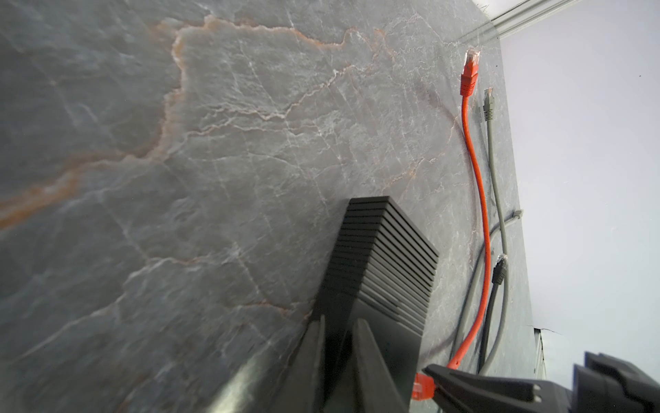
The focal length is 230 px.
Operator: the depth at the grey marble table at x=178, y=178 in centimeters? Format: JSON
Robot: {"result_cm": 8.1}
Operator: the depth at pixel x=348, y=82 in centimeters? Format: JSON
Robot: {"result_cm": 14.5}
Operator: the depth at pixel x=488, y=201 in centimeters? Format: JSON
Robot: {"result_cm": 34.3}
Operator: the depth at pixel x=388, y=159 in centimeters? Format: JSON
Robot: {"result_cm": 17.1}
